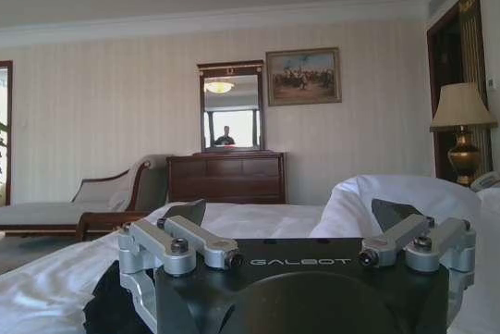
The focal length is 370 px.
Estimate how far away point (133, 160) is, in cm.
404.4
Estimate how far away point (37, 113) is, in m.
4.193
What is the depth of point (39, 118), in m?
4.187
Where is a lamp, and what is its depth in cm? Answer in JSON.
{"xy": [462, 109], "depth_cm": 241.5}
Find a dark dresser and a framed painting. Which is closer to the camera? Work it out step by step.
Dark dresser: pixel (237, 176), depth ≈ 345.5 cm
Framed painting: pixel (303, 77), depth ≈ 390.5 cm
Depths: 345.5 < 390.5
Closer to the camera: dark dresser
